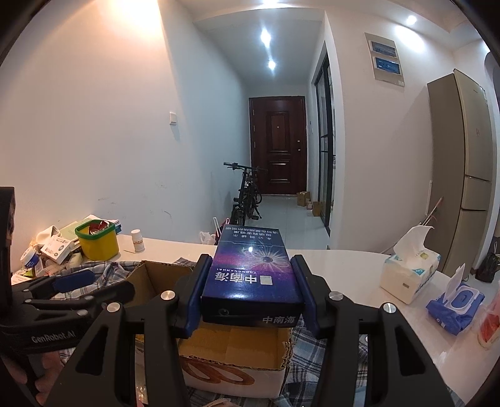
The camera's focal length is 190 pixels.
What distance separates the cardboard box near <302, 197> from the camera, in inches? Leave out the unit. 131.9
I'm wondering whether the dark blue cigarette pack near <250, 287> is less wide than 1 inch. No.
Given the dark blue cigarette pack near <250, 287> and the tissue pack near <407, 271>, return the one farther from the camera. tissue pack
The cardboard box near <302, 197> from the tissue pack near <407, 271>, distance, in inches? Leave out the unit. 125.9
